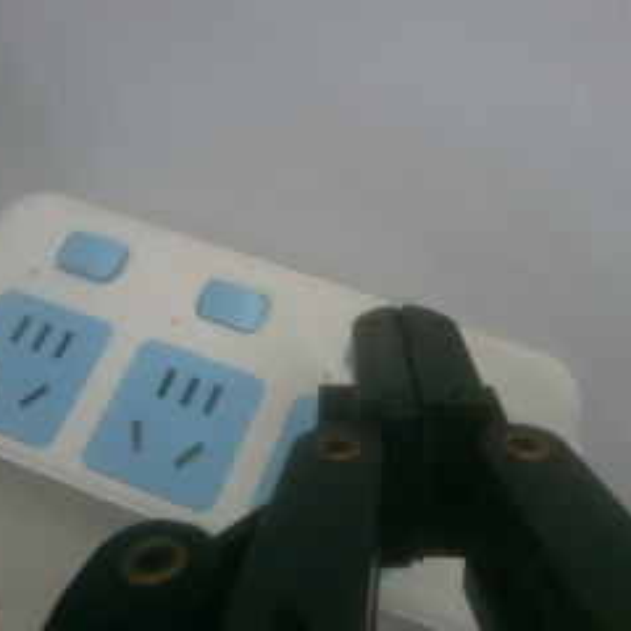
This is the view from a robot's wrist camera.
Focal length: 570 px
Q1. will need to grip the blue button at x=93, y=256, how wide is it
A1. Looks like 0.013 m.

